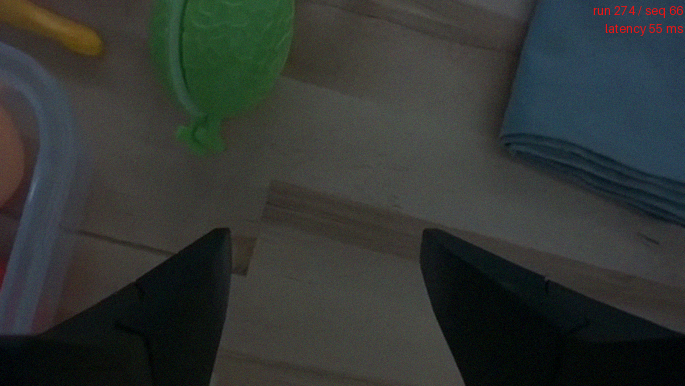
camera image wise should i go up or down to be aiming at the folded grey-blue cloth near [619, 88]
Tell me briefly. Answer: Up, toward the folded grey-blue cloth near [619, 88].
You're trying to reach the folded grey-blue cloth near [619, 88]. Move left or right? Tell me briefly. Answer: From what I can see, right.
